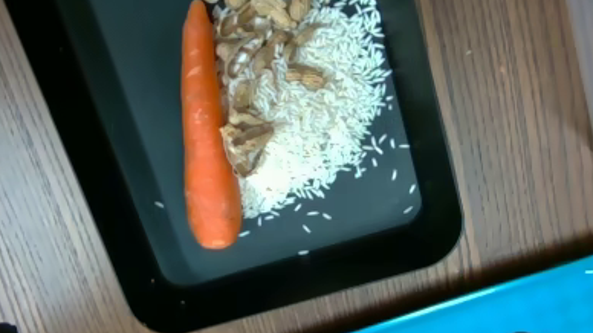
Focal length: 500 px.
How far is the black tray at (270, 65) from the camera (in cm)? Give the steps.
Real span ≈ 19.3 cm
Edge pixels: (56, 122), (418, 26)
Span in pixels = √((418 − 56)² + (122 − 26)²) = 375 px
Depth = focal length × real span / span in pixels = 500 × 19.3 / 375 = 25.7 cm
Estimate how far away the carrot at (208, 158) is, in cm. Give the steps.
Real span ≈ 13.2 cm
Edge pixels: (191, 4), (218, 248)
Span in pixels = √((218 − 191)² + (248 − 4)²) = 245 px
Depth = focal length × real span / span in pixels = 500 × 13.2 / 245 = 26.9 cm
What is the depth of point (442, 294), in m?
0.315
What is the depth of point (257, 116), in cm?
26.3
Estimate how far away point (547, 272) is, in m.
0.300
